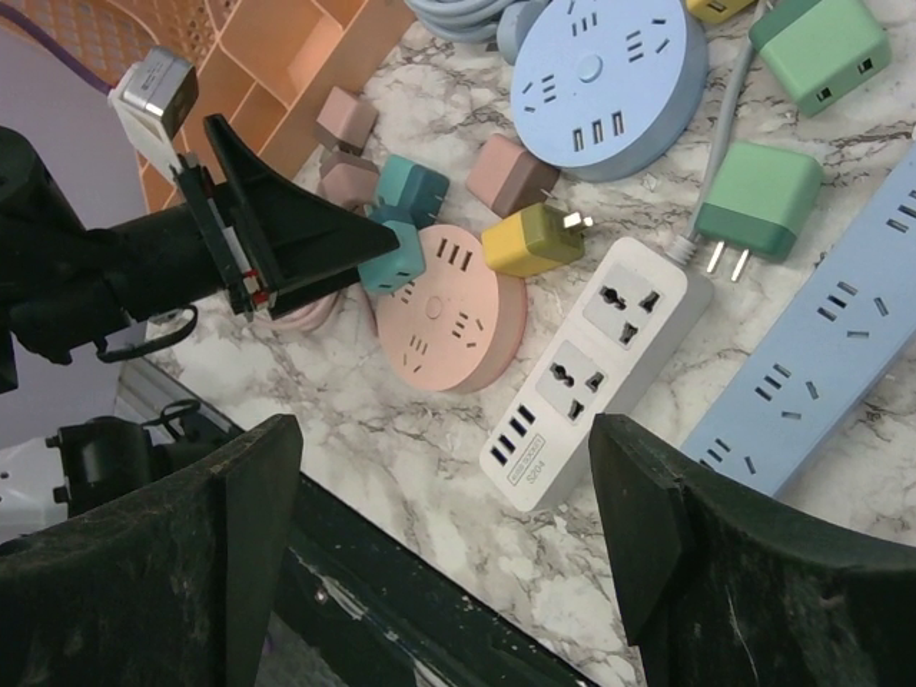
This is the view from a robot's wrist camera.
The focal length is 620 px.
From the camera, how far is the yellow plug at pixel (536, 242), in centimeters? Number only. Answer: 33.6
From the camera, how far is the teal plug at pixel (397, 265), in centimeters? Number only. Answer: 39.2
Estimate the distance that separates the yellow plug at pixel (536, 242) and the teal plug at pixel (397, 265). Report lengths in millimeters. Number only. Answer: 99
